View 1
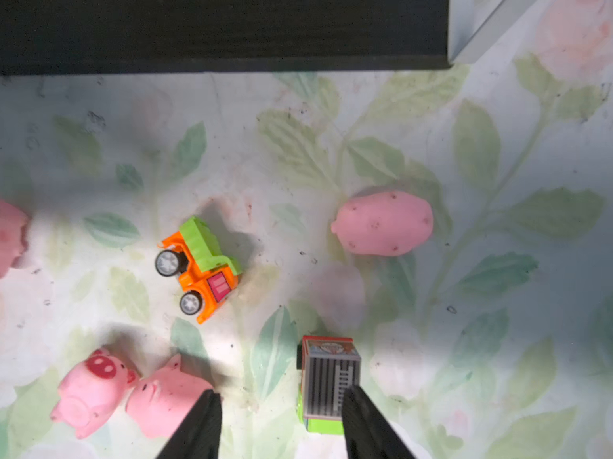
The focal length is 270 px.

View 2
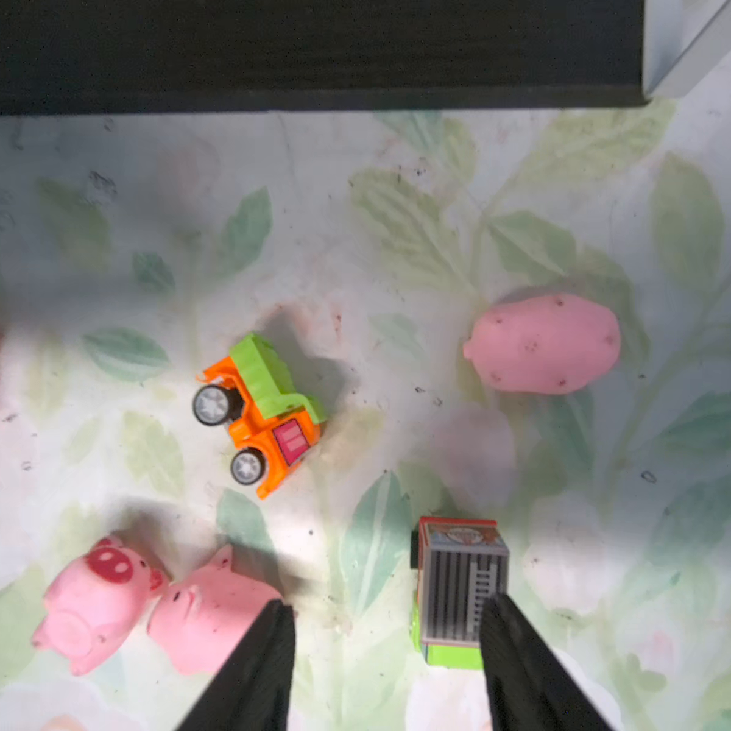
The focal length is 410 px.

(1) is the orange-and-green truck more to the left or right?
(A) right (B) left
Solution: B
